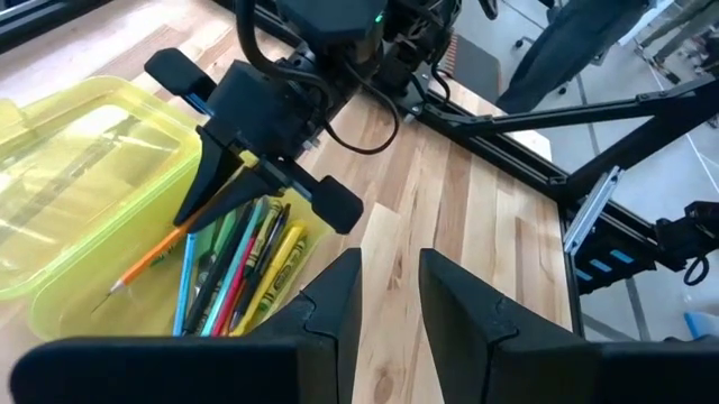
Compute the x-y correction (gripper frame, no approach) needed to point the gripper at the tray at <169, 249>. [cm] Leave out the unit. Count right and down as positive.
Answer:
(-17.9, 8.9)
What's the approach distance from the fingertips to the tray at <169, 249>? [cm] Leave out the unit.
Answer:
18.5
